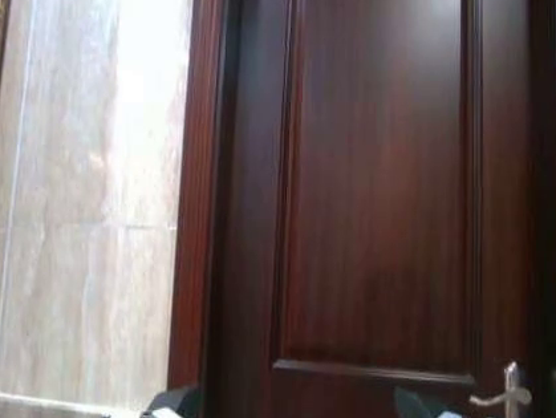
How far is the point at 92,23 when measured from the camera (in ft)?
3.325

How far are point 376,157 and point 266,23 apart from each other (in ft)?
1.188

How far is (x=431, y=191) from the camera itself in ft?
3.172

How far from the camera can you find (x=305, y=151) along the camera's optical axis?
1.010 metres

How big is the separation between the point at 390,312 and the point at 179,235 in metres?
0.466

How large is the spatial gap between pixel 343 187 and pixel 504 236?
356mm

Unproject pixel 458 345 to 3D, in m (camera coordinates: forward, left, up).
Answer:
(0.902, -0.382, -0.218)

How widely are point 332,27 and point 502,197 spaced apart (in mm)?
484

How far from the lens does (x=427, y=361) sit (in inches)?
35.57

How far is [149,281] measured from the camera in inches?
35.21

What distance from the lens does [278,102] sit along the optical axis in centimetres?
103.6

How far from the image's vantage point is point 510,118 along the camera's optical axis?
0.976m

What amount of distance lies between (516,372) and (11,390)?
104.8 cm

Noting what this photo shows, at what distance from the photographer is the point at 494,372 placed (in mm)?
884

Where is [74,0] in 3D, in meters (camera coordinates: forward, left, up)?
(1.025, 0.470, 0.359)

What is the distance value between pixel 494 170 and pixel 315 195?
39.5 cm

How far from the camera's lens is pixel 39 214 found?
94.0 cm

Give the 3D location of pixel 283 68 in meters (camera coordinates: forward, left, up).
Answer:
(1.050, -0.011, 0.248)
